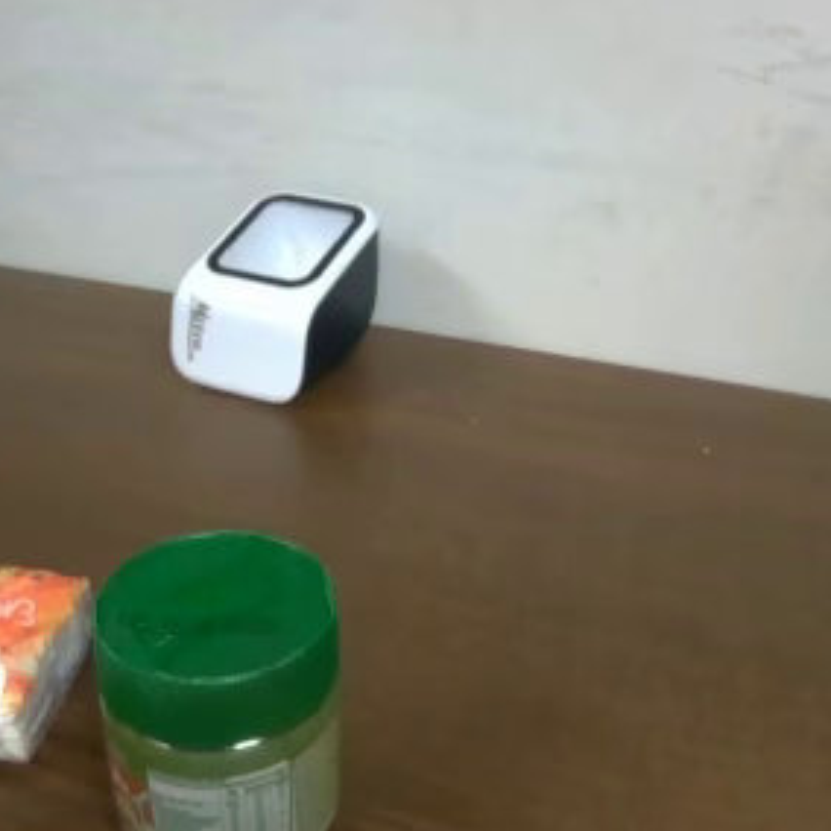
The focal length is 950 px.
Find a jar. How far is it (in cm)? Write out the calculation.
Position in the image: (215, 610)
Endpoints: (102, 716), (336, 705)
Apparent span = sqrt((336 - 102)**2 + (716 - 705)**2) = 234 px
Real span ~ 6.2 cm
Distance = focal length * real span / apparent span = 950 * 6.2 / 234 = 25.2 cm
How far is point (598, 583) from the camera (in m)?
0.419
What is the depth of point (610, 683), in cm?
36.4
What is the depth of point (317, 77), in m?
0.599
